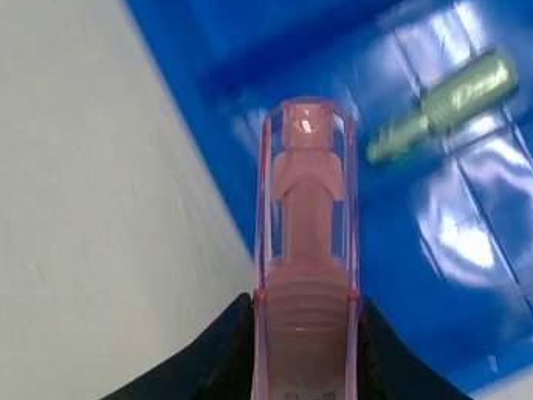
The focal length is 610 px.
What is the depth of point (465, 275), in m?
0.32
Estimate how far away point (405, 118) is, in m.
0.30
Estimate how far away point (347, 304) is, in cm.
14.1
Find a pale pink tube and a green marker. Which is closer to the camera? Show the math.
Pale pink tube: at (307, 301), depth ≈ 14.0 cm
Green marker: at (490, 76), depth ≈ 29.2 cm
Comparison: 14.0 < 29.2
Answer: pale pink tube
